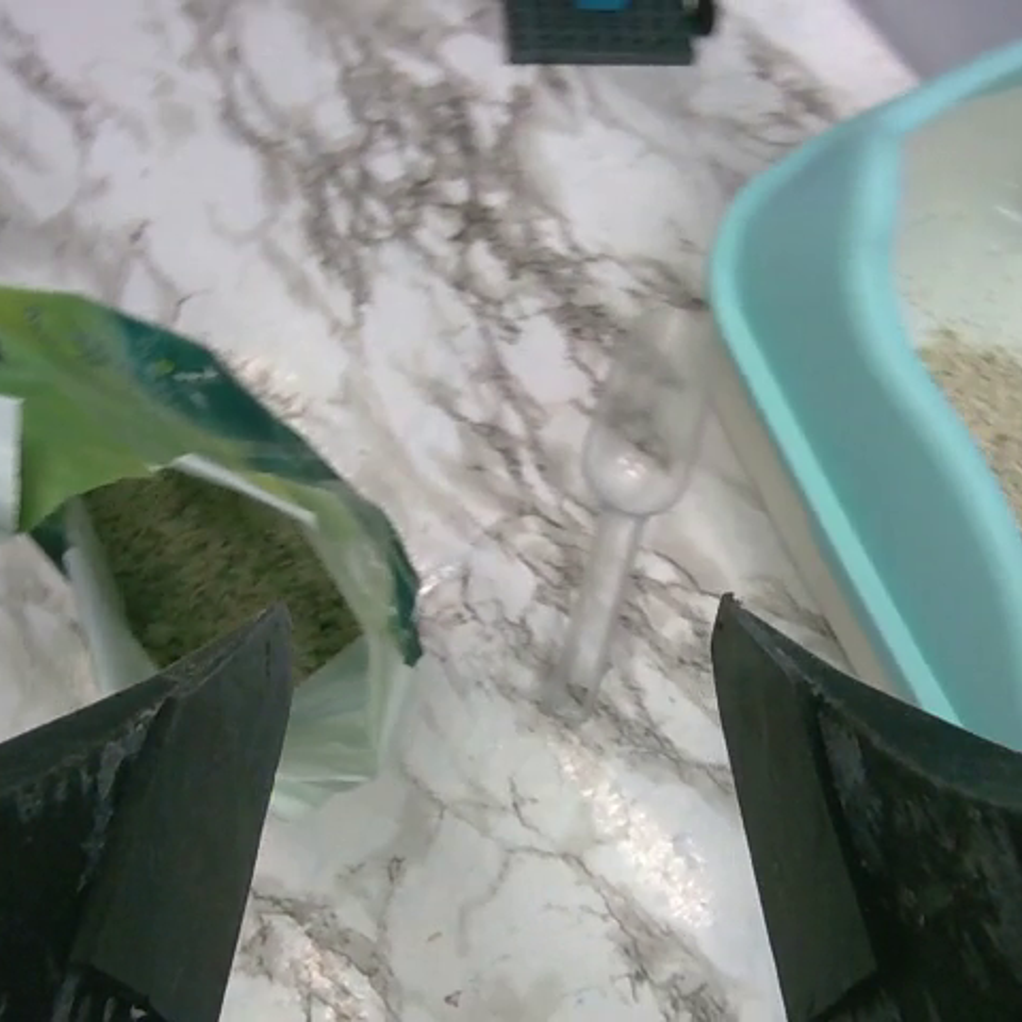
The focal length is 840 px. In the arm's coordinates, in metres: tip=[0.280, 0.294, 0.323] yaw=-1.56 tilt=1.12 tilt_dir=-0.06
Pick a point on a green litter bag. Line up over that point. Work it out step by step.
Green litter bag: pixel (111, 441)
Going straight down, the gripper lands at: (440, 690)
Error right in the image ≈ -0.088 m
Error up in the image ≈ 0.049 m
Image right, in the arm's axes = (cos(yaw), sin(yaw)) = (cos(-1.56), sin(-1.56)) = (0.011, -1.000)
Image up, in the arm's axes = (-sin(yaw), cos(yaw)) = (1.000, 0.011)
Move = error right × image right + error up × image up = -0.088 × (0.011, -1.000) + 0.049 × (1.000, 0.011) = (0.048, 0.089) m
Goal = tip + move = (0.280, 0.294) + (0.048, 0.089) = (0.328, 0.383) m
Distance to move = √(0.048² + 0.089²) = 0.101 m
Lined up already (within 0.02 m)? 0.101 ≥ 0.02, so no
